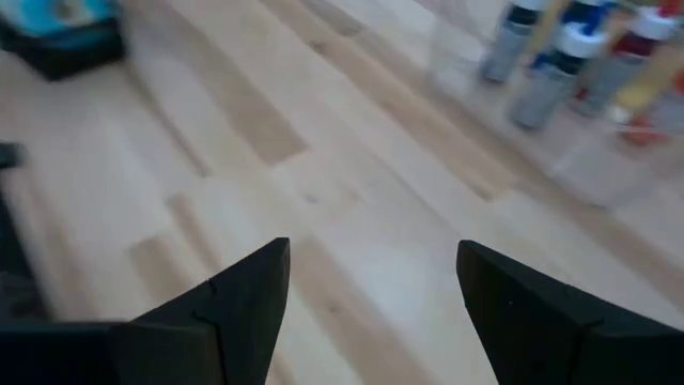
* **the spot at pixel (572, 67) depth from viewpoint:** 292 millimetres
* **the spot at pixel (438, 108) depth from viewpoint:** 367 millimetres
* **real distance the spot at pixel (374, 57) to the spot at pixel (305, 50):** 82 millimetres
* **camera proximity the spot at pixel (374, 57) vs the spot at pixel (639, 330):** the spot at pixel (639, 330)
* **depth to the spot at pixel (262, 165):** 318 millimetres
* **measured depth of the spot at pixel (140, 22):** 425 millimetres
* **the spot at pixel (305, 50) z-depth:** 409 millimetres
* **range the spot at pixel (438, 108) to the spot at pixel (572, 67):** 121 millimetres
